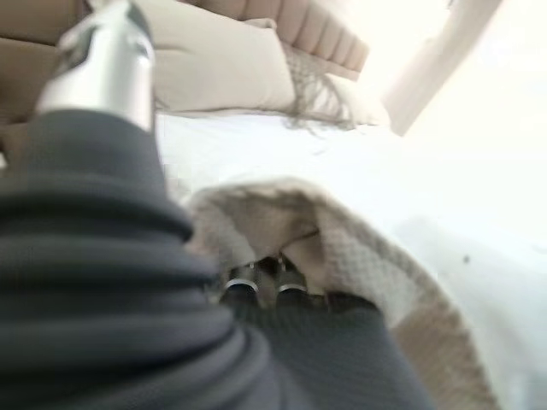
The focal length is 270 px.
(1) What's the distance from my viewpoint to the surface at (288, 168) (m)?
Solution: 0.666
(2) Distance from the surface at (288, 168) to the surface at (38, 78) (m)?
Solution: 0.667
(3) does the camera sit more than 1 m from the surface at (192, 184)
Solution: No.
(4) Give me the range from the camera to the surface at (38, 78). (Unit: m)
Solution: 0.698
